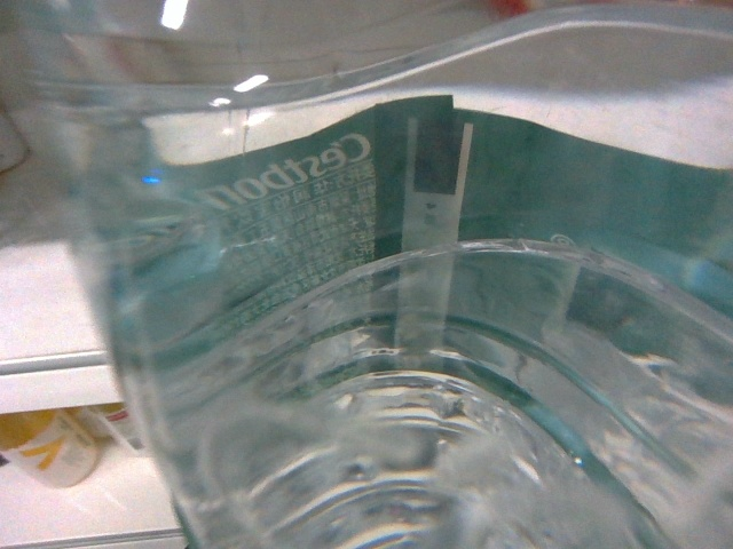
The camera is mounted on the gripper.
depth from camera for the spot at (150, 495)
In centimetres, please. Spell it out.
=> Fifty-three centimetres.
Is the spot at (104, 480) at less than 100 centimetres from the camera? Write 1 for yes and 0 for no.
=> 1
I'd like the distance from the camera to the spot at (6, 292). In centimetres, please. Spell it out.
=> Thirty-five centimetres.
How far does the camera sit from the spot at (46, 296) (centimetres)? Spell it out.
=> Thirty-four centimetres.
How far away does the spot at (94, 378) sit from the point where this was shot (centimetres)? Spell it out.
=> Twenty-nine centimetres.
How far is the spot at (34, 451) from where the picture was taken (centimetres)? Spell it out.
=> Forty-eight centimetres.
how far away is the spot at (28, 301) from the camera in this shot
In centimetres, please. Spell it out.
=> Thirty-four centimetres.
